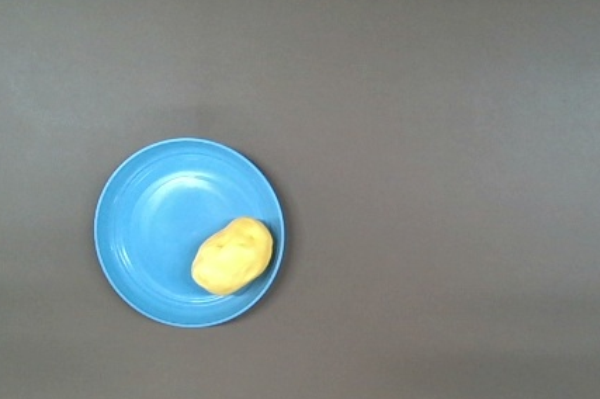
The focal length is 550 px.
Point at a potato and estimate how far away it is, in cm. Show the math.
Pixel: (232, 254)
Opposite edges: (198, 283), (268, 232)
Apparent span = √((268 - 198)² + (283 - 232)²) = 87 px
Physical span ≈ 8.8 cm
Distance from the camera = focal length · physical span / apparent span = 550 · 8.8 / 87 = 55.6 cm
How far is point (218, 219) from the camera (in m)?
0.584
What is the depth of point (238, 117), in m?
0.575
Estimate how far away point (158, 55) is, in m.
0.567
